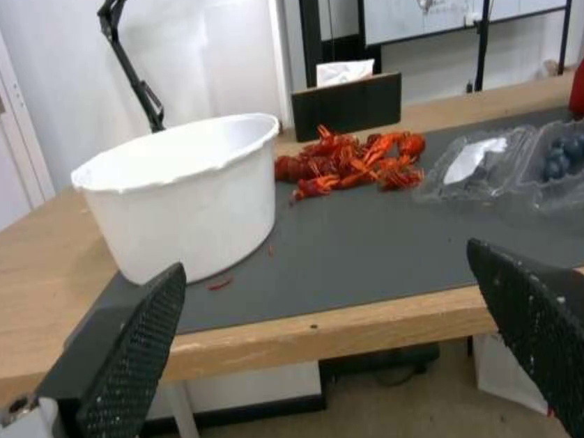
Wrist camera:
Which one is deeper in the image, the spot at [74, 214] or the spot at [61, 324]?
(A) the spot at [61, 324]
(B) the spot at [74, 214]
B
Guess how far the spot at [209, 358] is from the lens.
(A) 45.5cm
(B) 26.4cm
B
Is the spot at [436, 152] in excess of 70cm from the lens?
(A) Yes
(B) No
B
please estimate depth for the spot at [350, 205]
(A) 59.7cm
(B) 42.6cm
B
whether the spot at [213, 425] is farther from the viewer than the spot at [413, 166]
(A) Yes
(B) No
A
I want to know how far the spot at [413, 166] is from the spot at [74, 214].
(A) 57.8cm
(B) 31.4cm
A
